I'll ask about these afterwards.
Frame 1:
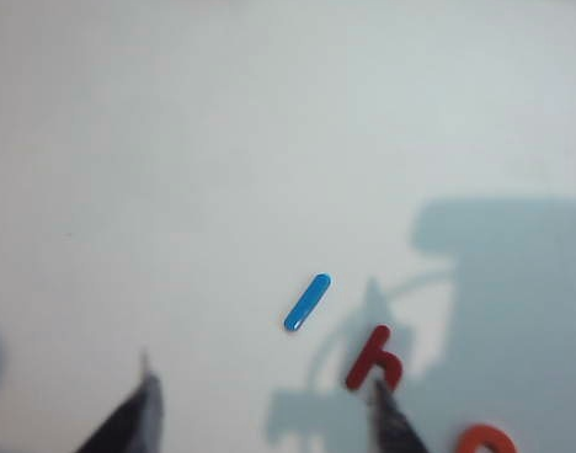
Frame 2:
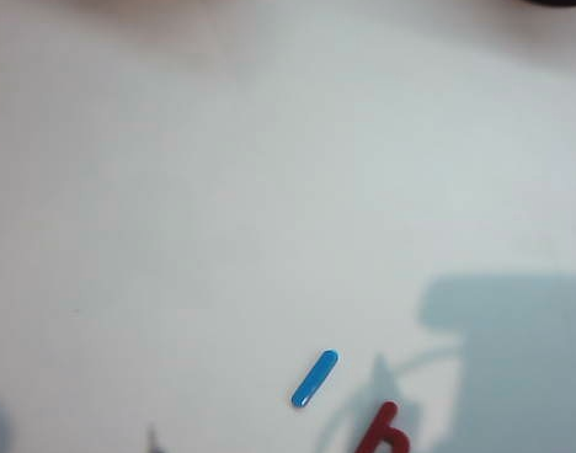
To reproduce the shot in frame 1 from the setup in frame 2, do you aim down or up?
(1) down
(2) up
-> (1)
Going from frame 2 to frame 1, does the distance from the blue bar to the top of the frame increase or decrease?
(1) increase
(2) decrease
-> (2)
